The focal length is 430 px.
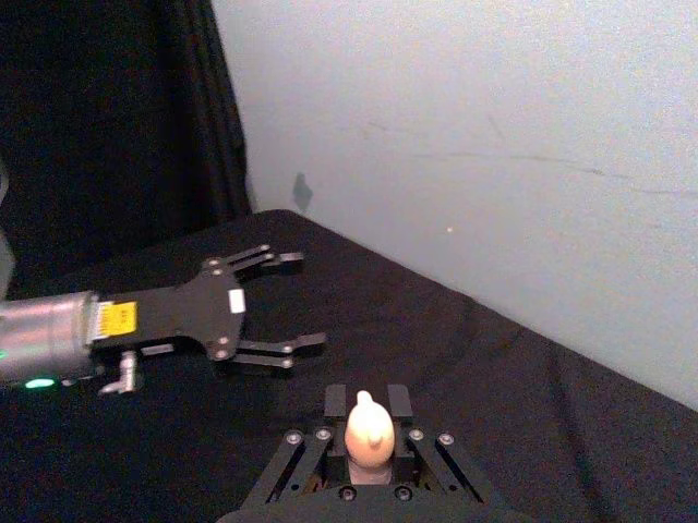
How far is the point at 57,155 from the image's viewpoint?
28.76 inches

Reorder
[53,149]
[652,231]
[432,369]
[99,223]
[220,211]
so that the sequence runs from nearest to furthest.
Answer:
[652,231], [432,369], [53,149], [99,223], [220,211]

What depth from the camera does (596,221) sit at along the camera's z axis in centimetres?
36.1

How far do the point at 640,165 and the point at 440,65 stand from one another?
0.690ft

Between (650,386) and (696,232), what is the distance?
0.484 ft

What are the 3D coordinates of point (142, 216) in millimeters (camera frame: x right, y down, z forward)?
(-408, -91, 853)

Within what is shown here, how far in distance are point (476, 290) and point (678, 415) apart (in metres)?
0.218

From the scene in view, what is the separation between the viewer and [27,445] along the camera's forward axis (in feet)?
1.193

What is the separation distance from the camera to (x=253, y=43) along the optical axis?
27.63 inches

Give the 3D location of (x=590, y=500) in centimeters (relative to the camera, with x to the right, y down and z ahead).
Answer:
(16.3, 16.0, 28.5)

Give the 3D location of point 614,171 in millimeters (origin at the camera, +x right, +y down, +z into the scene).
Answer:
(211, -71, 335)

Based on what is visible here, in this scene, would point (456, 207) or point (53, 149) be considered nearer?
point (456, 207)

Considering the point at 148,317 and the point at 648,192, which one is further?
the point at 648,192

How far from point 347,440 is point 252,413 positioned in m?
0.270

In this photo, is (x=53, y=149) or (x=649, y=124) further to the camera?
(x=53, y=149)

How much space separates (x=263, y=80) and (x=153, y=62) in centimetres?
22.9

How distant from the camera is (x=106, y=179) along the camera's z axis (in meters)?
0.790

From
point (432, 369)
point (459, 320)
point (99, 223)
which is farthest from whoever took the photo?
point (99, 223)

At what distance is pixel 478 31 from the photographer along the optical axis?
38.4 centimetres

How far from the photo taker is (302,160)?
71.4cm

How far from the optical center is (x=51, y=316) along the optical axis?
0.262 metres

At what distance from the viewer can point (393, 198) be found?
22.25 inches

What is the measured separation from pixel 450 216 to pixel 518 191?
0.095m
